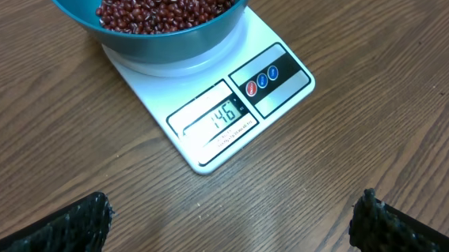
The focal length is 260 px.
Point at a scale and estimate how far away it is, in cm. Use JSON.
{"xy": [214, 96], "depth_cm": 24.2}
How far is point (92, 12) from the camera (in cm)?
22.9
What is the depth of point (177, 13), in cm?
23.0
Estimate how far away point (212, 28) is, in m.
0.18
